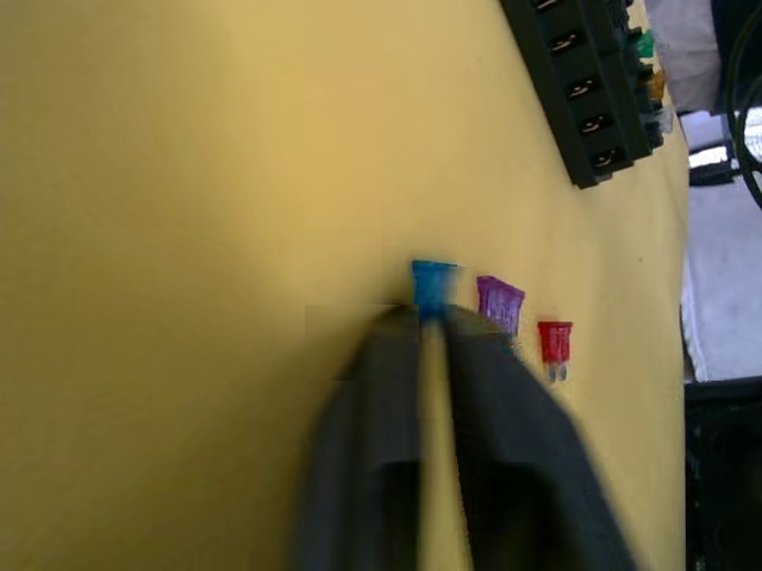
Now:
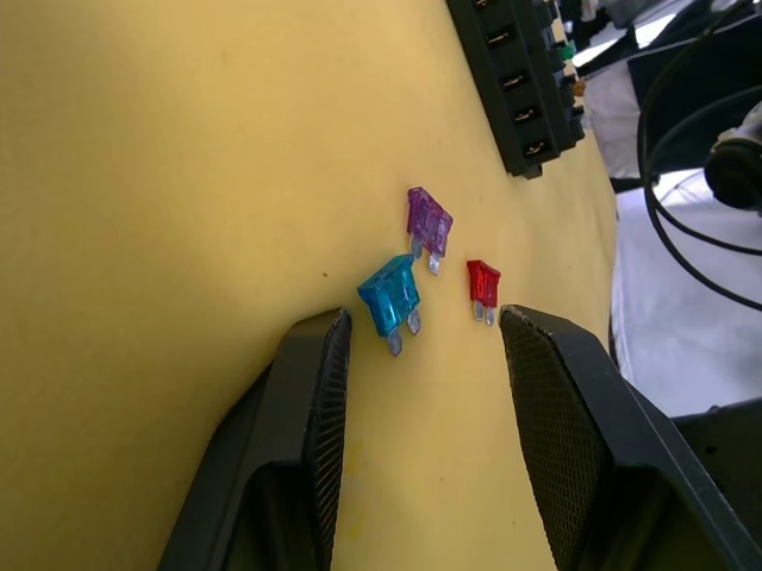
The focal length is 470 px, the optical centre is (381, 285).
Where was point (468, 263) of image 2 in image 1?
[539, 325]
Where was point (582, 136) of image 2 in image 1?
[661, 141]
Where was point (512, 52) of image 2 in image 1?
[580, 58]
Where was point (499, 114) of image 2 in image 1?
[564, 126]
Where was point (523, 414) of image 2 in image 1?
on the gripper
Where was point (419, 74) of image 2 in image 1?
[479, 117]
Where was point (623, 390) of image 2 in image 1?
on the gripper
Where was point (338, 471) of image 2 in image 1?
on the gripper
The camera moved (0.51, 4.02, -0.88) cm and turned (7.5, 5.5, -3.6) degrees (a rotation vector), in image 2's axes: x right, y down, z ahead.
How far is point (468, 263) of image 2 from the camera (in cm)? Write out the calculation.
In image 1: (539, 325)
Lens distortion: small
With the camera's turn undone = (539, 325) rotated by (-7.5, -5.5, 3.6) degrees = (488, 395)
Shift in y = 395 - 263 = 132 px
Pixels from centre = 395 - 285 = 110 px
Depth = (focal length * move down - pixels from centre * move ahead) / shift = (470 * 4.02 - 110 * (-0.88)) / 132 = (1889.4 - (-96.8)) / 132 = 1986.2 / 132 = 15.0 cm
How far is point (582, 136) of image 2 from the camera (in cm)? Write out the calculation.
In image 1: (661, 141)
Lens distortion: small
With the camera's turn undone = (661, 141) rotated by (-7.5, -5.5, 3.6) degrees = (602, 226)
Shift in y = 226 - 136 = 90 px
Pixels from centre = 226 - 285 = -59 px
Depth = (focal length * move down - pixels from centre * move ahead) / shift = (470 * 4.02 - (-59) * (-0.88)) / 90 = (1889.4 - 51.92) / 90 = 1837.48 / 90 = 20.4 cm
